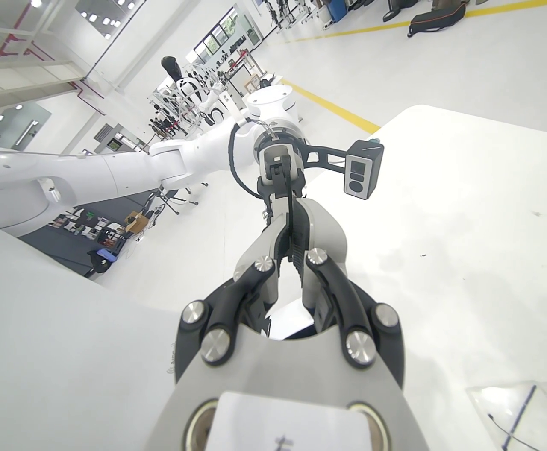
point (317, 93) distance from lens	3.0 m
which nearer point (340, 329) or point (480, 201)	point (340, 329)
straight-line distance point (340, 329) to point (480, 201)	0.6 m
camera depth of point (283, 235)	0.1 m
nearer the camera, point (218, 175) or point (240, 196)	point (240, 196)
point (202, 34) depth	5.7 m
